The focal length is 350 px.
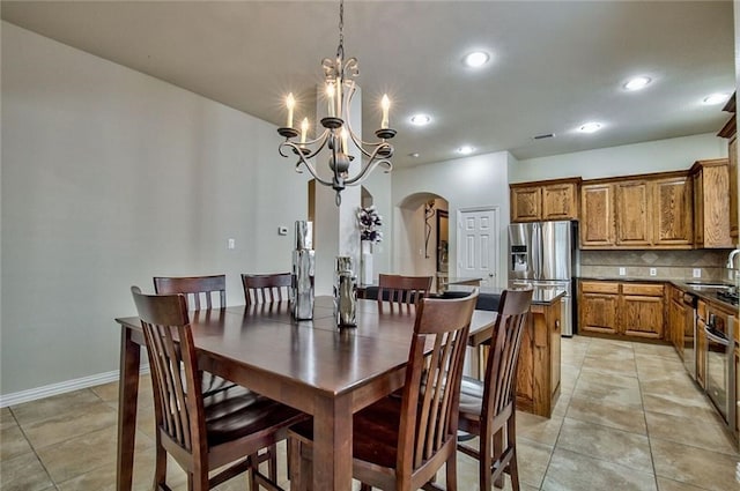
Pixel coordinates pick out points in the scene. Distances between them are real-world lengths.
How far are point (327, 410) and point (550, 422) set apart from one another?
7.21 feet

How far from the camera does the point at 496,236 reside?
552cm

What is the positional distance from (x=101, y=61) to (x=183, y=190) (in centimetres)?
120

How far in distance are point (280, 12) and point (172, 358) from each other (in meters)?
2.27

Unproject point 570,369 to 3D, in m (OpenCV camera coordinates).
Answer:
(2.02, 1.25, 3.53)

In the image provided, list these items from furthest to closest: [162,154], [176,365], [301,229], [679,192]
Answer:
[679,192] → [162,154] → [301,229] → [176,365]

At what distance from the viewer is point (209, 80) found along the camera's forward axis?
3260 mm

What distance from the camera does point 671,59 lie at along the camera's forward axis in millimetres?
2883

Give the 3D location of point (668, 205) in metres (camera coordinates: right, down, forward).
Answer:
(3.94, -0.53, 4.63)

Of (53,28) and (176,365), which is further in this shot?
(53,28)

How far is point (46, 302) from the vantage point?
8.79ft

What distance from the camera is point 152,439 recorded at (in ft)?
6.98

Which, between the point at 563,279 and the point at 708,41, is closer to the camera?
the point at 708,41

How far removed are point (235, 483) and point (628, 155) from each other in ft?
20.1

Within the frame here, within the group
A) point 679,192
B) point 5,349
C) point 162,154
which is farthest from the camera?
point 679,192

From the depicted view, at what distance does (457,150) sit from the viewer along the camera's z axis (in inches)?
217

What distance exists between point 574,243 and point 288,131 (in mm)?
4735

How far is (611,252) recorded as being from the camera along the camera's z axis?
530cm

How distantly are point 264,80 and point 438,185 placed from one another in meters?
3.70

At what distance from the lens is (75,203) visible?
110 inches

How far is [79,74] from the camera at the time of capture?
9.32 ft

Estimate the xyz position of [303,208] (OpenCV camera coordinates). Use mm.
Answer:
(-872, -485, 4605)

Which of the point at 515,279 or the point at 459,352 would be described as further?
the point at 515,279
